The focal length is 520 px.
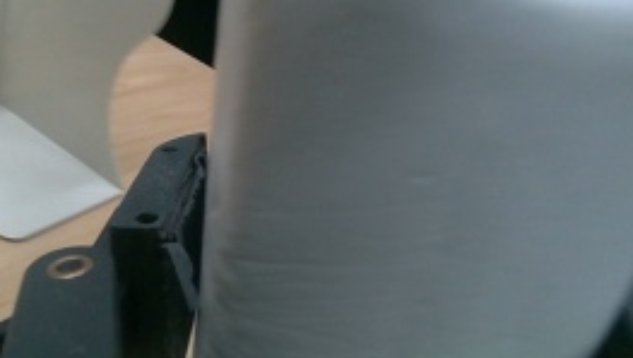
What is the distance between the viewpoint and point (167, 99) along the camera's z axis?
473 mm

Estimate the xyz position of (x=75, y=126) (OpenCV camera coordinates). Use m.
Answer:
(-0.160, -0.035, 0.333)

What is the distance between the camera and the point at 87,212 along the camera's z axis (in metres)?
0.308

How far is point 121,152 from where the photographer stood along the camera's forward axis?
37.5cm

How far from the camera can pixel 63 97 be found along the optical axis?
0.330 metres

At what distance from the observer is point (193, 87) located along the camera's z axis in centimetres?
52.0

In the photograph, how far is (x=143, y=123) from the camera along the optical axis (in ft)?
1.379

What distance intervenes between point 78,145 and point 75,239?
80mm

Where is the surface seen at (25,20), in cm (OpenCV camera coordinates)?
(-19.2, -10.5, 32.2)

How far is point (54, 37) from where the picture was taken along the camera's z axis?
316 millimetres

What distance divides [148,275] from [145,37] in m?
0.248

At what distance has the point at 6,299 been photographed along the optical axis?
0.781 ft
